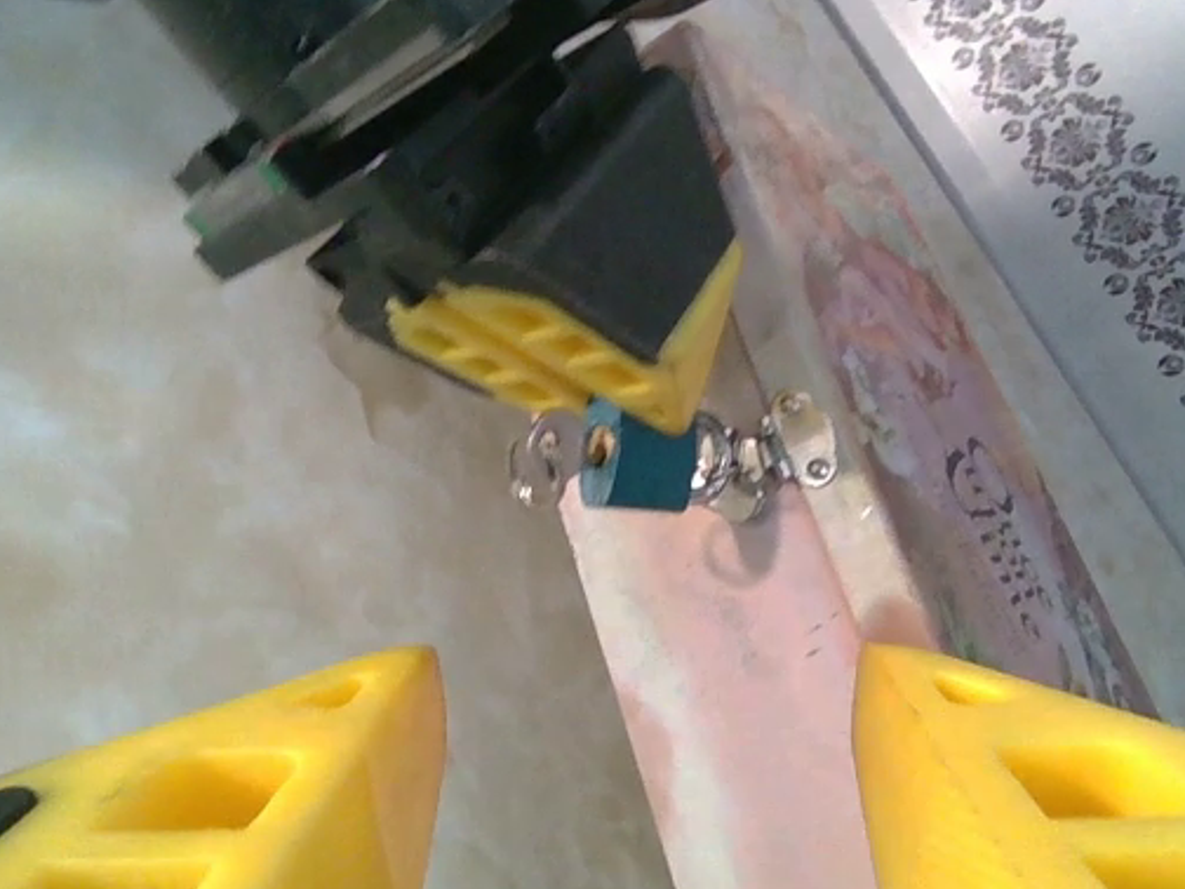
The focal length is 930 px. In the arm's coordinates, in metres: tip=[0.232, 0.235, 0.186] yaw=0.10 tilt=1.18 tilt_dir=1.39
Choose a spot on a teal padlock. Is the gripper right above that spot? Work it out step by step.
Teal padlock: at (640, 457)
Going straight down, the gripper lands at: (221, 879)
Error right in the picture: about 0.037 m
Error up in the picture: about 0.066 m
Picture right, in the arm's axes = (cos(yaw), sin(yaw)) = (cos(0.10), sin(0.10)) = (0.995, 0.100)
Picture up, in the arm's axes = (-sin(yaw), cos(yaw)) = (-0.100, 0.995)
Move = error right * picture right + error up * picture up = 0.037 * (0.995, 0.100) + 0.066 * (-0.100, 0.995) = (0.030, 0.069) m
New position = tip + move = (0.232, 0.235) + (0.030, 0.069) = (0.262, 0.304) m
Distance to move = sqrt(0.030^2 + 0.069^2) = 0.075 m
Lined up (within 0.02 m)? 0.075 >= 0.02, so no
